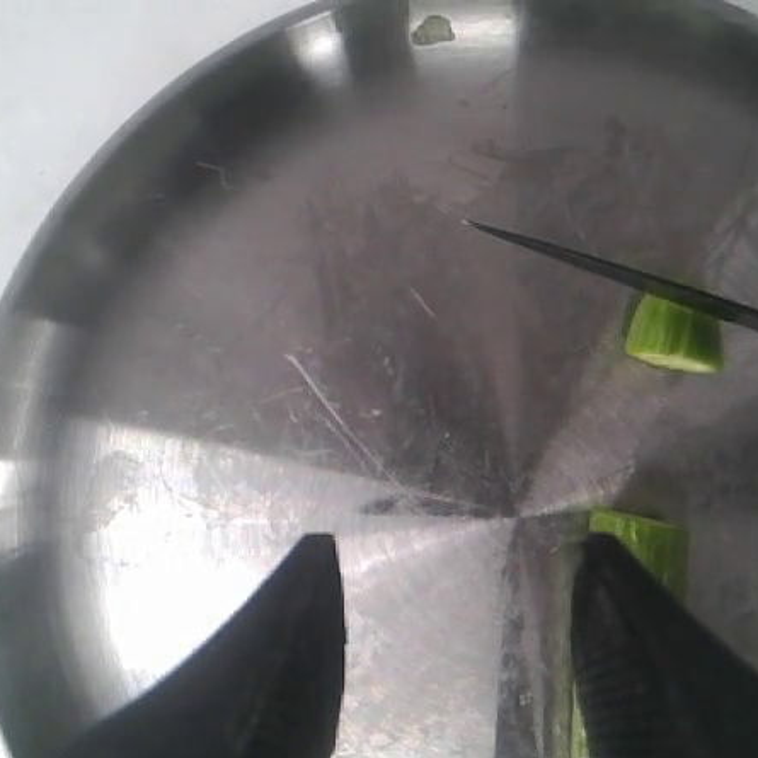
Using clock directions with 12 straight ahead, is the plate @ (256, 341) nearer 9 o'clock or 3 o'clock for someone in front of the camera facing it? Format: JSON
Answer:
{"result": "3 o'clock"}
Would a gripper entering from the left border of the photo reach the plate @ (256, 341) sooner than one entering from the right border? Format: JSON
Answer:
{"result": "yes"}
